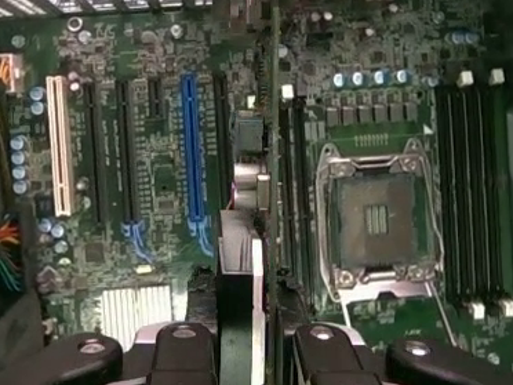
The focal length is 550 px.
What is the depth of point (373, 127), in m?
0.352
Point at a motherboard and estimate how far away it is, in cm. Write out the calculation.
Location: (145, 130)
Edges: (36, 213), (505, 160)
Apparent span = sqrt((505 - 36)^2 + (213 - 160)^2) = 472 px
Physical span: about 30.5 cm
Distance = focal length * physical span / apparent span = 550 * 30.5 / 472 = 35.5 cm
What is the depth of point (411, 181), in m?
0.352
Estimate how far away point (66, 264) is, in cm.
34.5
